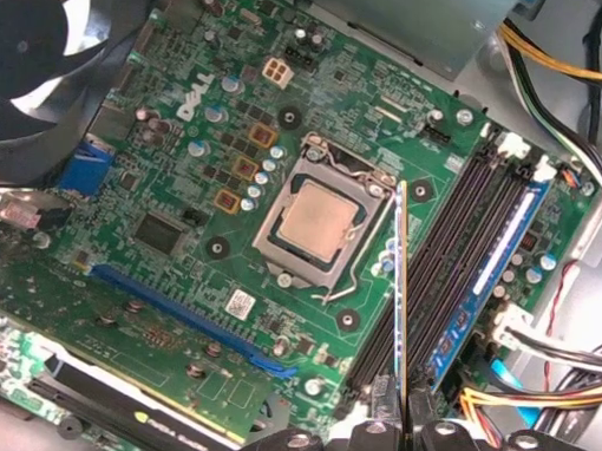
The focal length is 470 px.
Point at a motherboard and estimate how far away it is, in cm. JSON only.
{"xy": [204, 265], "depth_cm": 23.6}
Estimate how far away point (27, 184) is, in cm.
16.5
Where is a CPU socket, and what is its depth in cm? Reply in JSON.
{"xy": [328, 207], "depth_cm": 23.1}
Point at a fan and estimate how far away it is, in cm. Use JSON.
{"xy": [37, 138], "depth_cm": 16.9}
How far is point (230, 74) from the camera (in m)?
0.23
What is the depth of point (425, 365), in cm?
23.0
